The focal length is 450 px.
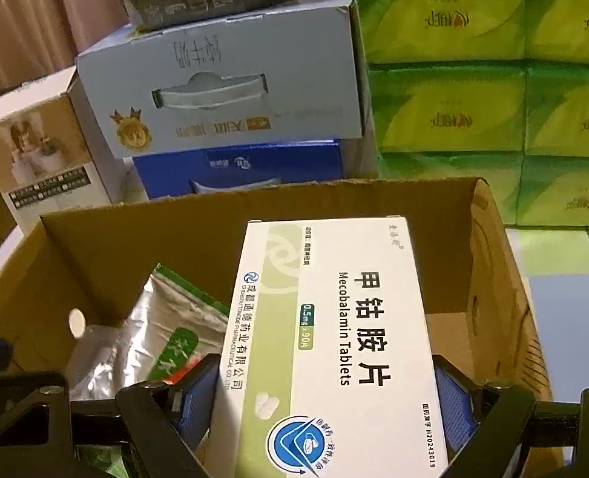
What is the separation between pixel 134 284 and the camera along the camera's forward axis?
1.153ft

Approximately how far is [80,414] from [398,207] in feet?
0.761

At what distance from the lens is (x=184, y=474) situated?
0.060m

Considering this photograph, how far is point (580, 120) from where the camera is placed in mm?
312

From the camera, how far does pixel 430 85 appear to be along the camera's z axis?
0.335 m

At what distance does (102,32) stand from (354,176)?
4.135 ft

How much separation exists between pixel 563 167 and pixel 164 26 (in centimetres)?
38.2

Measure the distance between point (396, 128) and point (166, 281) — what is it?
0.725 feet

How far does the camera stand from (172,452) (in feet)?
0.216

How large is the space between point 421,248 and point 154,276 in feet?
0.600

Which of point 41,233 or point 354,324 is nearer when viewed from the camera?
point 354,324

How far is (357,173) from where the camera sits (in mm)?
434

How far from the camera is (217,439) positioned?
0.318 feet

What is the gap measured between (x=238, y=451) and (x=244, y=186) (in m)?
0.378

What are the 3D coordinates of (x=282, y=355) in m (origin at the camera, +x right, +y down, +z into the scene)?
(-0.003, 0.028, 0.106)

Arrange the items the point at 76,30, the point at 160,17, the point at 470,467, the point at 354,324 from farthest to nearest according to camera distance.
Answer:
the point at 76,30
the point at 160,17
the point at 354,324
the point at 470,467

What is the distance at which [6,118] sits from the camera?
1.342 ft

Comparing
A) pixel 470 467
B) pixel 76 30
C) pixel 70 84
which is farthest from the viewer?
pixel 76 30

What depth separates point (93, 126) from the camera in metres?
0.468

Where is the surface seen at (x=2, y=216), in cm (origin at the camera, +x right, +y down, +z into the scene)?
(-83.3, -6.9, 109.3)

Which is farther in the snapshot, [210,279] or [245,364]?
[210,279]

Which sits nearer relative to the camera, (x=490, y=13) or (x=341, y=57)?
(x=490, y=13)

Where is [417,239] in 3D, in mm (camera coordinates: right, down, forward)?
(81, 0, 288)
